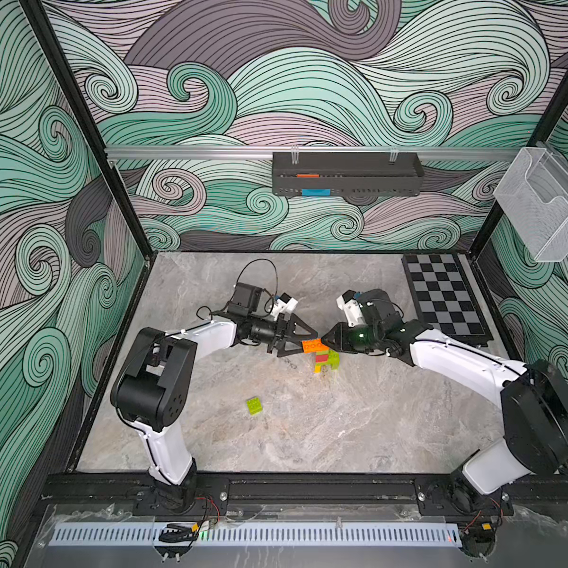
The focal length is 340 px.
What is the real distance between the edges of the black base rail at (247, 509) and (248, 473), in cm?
6.9
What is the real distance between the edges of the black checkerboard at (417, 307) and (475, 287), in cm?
20.7
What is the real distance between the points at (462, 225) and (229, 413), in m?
0.970
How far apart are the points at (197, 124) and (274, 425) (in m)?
0.812
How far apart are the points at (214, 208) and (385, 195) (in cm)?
56.4
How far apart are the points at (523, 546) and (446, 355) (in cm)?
48.5
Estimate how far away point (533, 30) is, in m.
0.762
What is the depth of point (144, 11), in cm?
74.6
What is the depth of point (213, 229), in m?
1.230
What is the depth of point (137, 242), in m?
1.200
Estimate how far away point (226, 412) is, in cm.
87.3
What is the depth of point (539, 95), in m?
0.866
